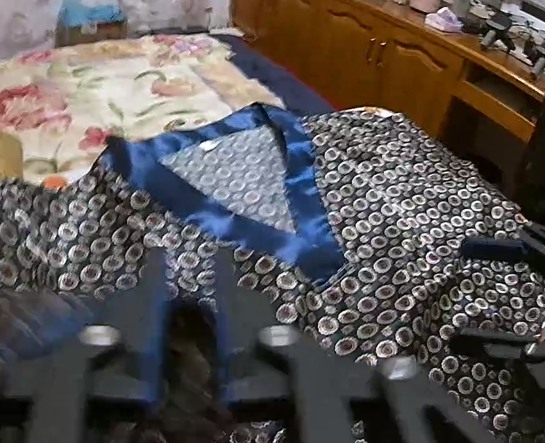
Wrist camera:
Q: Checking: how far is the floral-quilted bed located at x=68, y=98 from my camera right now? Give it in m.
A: Depth: 0.953 m.
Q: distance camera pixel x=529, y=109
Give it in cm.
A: 113.5 cm from the camera.
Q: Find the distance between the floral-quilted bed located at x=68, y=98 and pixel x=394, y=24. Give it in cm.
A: The distance is about 123.4 cm.
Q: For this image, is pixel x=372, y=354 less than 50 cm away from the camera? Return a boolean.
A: true
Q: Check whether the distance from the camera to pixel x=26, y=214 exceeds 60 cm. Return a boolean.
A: false
